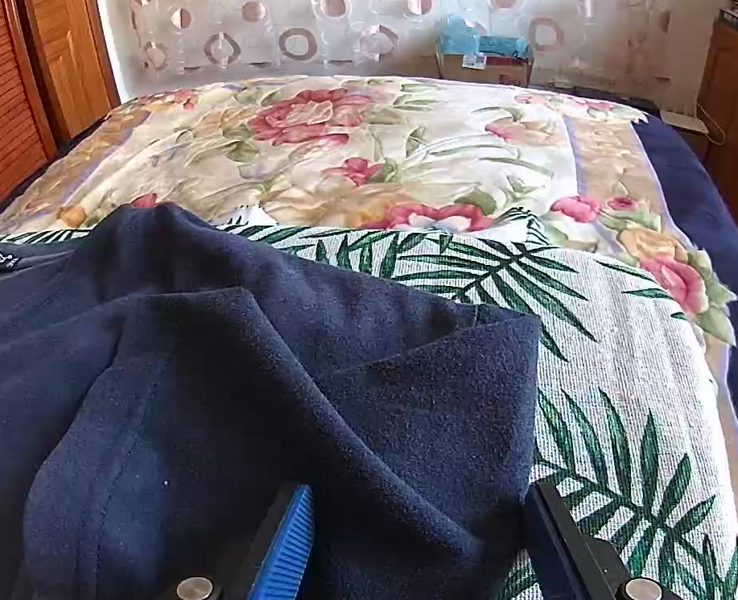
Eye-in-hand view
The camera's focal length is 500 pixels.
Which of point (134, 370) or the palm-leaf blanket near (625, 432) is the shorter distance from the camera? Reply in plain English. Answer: In this photo, of point (134, 370) and the palm-leaf blanket near (625, 432), the one closer to the camera is the palm-leaf blanket near (625, 432).
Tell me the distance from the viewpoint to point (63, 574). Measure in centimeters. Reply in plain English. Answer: Point (63, 574) lies at roughly 10.1 centimeters from the camera.
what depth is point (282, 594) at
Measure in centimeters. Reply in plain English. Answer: From where the picture was taken, point (282, 594) is about 8.2 centimeters away.
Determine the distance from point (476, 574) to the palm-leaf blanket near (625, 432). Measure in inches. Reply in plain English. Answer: The direct distance between point (476, 574) and the palm-leaf blanket near (625, 432) works out to 2.7 inches.
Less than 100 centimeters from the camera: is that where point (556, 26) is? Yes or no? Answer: no
